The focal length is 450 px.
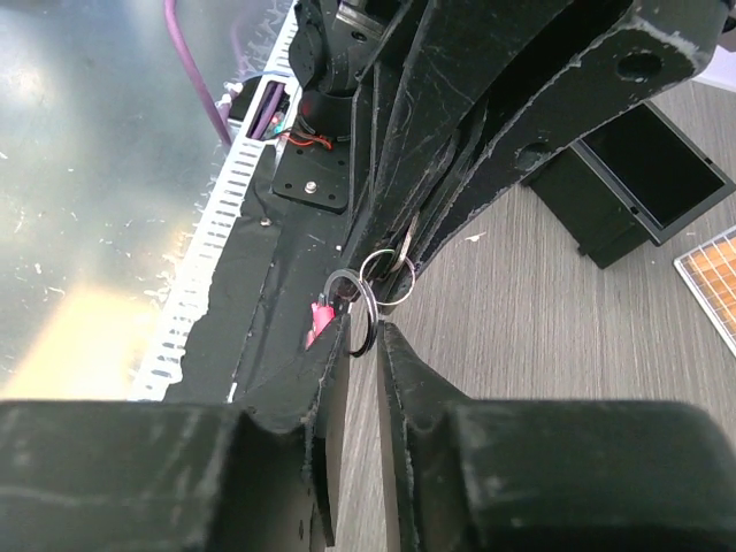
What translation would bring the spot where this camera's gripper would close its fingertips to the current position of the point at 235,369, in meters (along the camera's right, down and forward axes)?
(-0.098, 0.053, 0.188)

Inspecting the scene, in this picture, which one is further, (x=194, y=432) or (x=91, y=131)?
(x=91, y=131)

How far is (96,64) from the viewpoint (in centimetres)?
43.0

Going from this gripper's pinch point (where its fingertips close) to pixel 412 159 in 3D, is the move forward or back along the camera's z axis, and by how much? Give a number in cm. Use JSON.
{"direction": "back", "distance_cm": 2.8}

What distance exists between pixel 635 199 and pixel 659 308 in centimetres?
12.1

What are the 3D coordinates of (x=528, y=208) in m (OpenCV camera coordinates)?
(0.158, -0.066, 0.446)

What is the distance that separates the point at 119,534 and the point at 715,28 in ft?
0.382

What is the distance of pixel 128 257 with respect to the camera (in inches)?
14.14

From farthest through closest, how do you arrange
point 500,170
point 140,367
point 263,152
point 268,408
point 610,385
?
point 263,152
point 610,385
point 140,367
point 500,170
point 268,408

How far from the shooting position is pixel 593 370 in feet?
1.268

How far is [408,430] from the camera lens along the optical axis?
0.141 feet

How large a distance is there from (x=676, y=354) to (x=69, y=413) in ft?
1.587

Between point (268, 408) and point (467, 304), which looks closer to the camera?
point (268, 408)

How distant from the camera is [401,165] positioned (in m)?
0.123

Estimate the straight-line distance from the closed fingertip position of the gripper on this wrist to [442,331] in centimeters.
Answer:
24.0

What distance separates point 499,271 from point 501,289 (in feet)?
0.056

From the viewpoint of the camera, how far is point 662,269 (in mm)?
443

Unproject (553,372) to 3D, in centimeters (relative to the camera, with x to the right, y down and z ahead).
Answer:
(15.6, 8.2, 38.0)

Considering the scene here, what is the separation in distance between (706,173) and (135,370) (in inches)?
20.06

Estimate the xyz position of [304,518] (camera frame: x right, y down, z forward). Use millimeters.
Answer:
(-10, 36, 67)

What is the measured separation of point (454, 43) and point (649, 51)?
1.45 inches

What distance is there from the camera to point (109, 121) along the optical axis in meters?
0.407

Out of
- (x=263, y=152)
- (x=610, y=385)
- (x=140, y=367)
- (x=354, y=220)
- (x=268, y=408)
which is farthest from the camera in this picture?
(x=263, y=152)

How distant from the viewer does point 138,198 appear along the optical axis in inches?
15.02

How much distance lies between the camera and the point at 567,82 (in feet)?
0.313

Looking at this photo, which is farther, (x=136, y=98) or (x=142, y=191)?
(x=136, y=98)

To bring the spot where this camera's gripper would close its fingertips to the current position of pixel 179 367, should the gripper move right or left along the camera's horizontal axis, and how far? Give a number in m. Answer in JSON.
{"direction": "left", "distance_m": 0.138}
